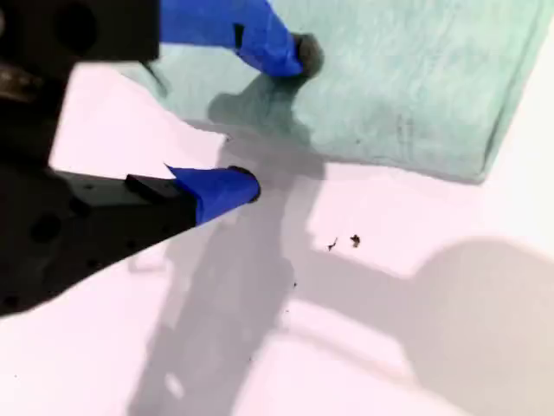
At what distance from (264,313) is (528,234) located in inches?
3.29

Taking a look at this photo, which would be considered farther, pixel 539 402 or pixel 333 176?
pixel 333 176

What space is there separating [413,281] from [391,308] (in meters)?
0.01

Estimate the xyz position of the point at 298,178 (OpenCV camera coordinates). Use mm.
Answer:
(1, -8, 125)

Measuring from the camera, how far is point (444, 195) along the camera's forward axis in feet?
0.33

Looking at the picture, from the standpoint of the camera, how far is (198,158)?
0.15m

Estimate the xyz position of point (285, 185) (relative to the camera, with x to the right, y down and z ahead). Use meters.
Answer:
(-0.004, -0.006, 0.128)

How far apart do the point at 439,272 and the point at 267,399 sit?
7.4 centimetres

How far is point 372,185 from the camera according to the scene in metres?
0.11

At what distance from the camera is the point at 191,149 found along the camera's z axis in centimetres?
15.5

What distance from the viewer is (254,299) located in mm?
131

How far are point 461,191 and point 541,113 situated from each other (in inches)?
1.04

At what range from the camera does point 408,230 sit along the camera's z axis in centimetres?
10.4

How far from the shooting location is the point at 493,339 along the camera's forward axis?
0.304 ft

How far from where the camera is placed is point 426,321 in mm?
100

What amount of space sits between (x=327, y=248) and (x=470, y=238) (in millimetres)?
41

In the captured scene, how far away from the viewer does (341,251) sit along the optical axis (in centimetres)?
11.5

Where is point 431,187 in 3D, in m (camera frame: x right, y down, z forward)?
(0.037, -0.004, 0.102)

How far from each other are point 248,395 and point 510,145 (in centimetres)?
11.8
